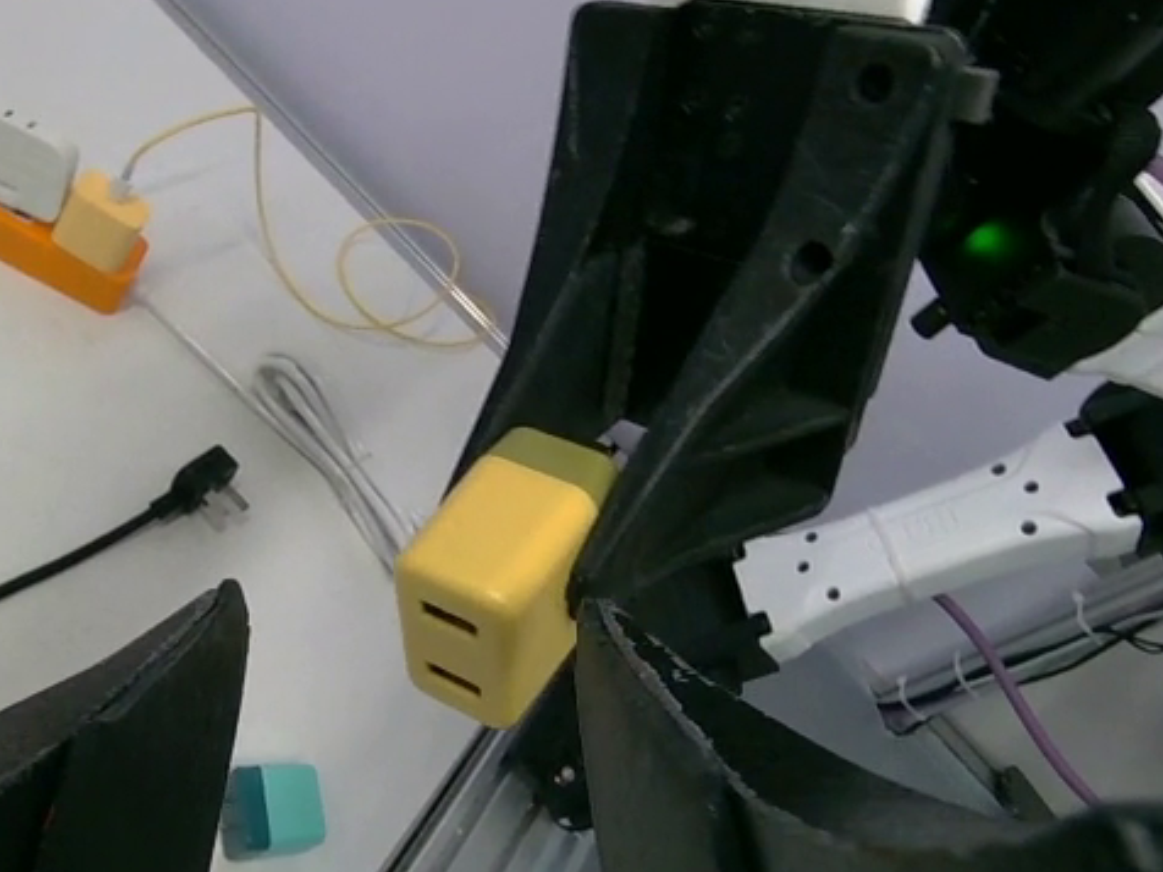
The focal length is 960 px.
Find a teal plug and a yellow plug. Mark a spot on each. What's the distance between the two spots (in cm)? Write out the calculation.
Teal plug: at (274, 814), depth ≈ 46.0 cm
Yellow plug: at (482, 580), depth ≈ 16.5 cm
Offset across the image ≈ 16.4 cm
Depth offset = 46.0 - 16.5 = 29.5 cm
Total distance = √(offset across the image² + depth offset²) = √(16.4² + 29.5²) = 33.8 cm
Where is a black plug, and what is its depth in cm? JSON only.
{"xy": [204, 477], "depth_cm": 53.1}
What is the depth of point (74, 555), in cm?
49.6
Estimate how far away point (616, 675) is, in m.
0.115
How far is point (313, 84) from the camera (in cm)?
85.2
